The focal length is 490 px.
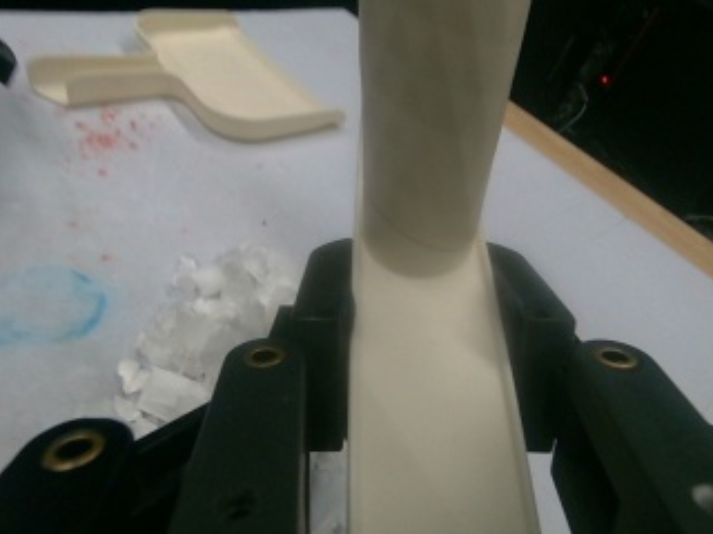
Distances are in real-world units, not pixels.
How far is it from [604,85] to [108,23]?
1719 millimetres

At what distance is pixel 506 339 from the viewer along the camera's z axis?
8.6 centimetres

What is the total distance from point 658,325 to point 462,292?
0.892ft

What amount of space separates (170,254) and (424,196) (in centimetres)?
19.5

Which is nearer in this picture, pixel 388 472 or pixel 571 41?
pixel 388 472

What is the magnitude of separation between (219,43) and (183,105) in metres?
0.113

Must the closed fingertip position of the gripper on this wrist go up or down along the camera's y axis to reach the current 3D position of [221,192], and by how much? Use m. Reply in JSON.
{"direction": "up", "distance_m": 0.051}

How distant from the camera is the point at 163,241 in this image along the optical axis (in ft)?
0.842

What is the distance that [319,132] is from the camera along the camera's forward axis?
0.367m

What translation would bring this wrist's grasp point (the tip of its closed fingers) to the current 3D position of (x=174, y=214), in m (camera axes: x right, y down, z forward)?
(-0.113, -0.036, 0.160)

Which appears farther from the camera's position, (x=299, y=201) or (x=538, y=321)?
(x=299, y=201)

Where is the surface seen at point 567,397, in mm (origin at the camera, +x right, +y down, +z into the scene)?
(33, 21, 75)

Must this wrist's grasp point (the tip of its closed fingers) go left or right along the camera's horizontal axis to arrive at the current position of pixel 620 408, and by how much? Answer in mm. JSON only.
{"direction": "right", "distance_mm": 21}

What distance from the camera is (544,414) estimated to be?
3.17 inches

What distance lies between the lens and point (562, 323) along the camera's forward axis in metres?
0.078

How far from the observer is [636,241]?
1.194 ft

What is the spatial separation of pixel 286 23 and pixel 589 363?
1.678ft

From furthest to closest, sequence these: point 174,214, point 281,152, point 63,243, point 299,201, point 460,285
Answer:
1. point 281,152
2. point 299,201
3. point 174,214
4. point 63,243
5. point 460,285

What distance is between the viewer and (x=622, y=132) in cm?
164.0

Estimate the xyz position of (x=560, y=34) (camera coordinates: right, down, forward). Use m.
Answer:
(0.671, -0.766, 1.560)

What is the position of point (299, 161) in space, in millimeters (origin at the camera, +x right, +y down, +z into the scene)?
(-39, -73, 335)

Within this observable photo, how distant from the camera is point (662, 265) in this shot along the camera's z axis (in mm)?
350

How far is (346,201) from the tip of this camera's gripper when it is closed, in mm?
211

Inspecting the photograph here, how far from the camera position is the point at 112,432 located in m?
0.062

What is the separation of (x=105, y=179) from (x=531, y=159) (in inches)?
12.99

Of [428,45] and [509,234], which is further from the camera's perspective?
[509,234]

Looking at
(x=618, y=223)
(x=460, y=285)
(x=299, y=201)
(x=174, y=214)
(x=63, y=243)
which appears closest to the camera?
(x=460, y=285)
